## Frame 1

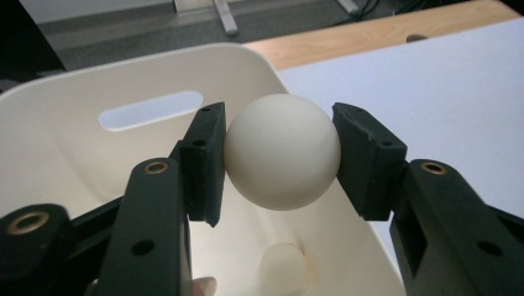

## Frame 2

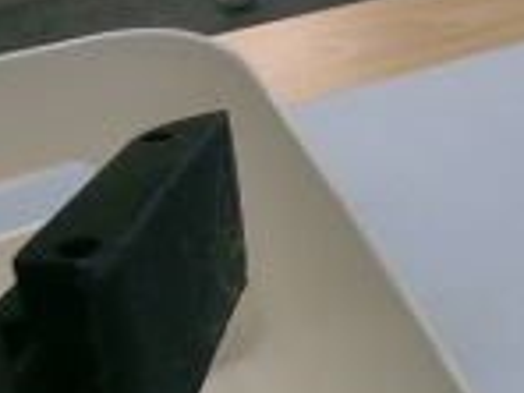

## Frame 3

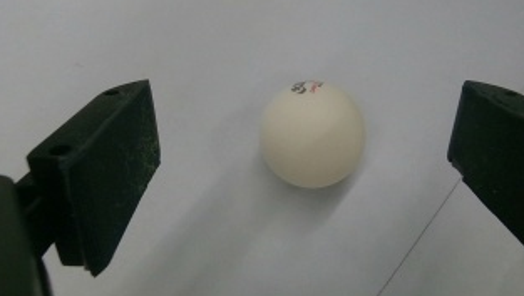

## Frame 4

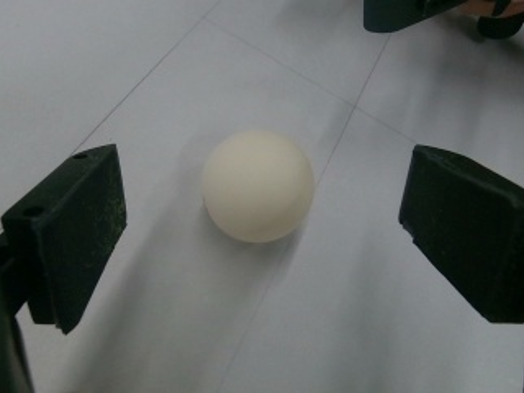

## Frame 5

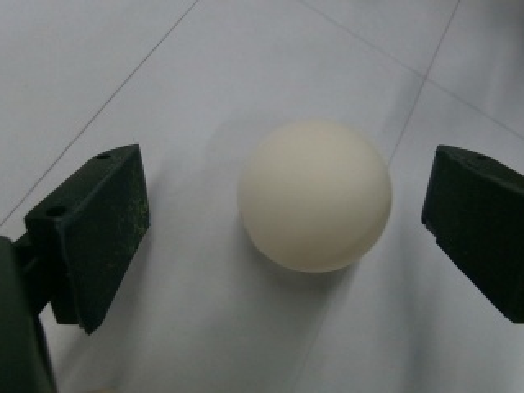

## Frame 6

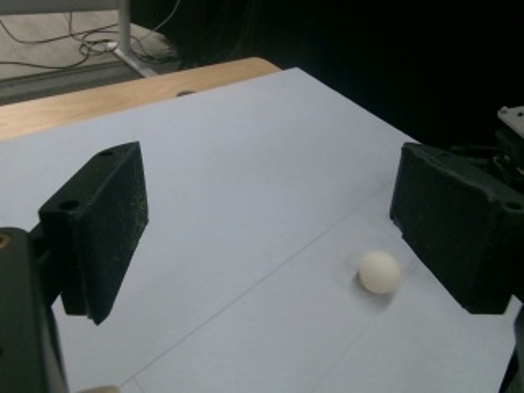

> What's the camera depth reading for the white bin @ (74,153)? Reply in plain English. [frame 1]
Looking through the camera, the white bin @ (74,153) is about 0.216 m away.
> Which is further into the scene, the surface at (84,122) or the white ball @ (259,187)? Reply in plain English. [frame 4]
Given the surface at (84,122) and the white ball @ (259,187), the farther one from the lens is the surface at (84,122).
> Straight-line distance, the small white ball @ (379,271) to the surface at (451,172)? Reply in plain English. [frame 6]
The distance from the small white ball @ (379,271) to the surface at (451,172) is 0.258 m.
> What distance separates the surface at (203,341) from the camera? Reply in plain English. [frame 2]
Measured from the camera, the surface at (203,341) is 0.099 m away.
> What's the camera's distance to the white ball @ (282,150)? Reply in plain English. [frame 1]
The estimated depth of the white ball @ (282,150) from the camera is 0.095 m.
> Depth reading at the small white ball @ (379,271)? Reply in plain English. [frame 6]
As far as I can tell, the small white ball @ (379,271) is 0.329 m from the camera.
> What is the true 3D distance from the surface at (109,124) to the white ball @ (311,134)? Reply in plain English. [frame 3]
The actual distance between the surface at (109,124) and the white ball @ (311,134) is close to 0.063 m.
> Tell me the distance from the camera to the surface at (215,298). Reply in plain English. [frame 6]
Along the camera's viewing axis, the surface at (215,298) is 0.304 m out.
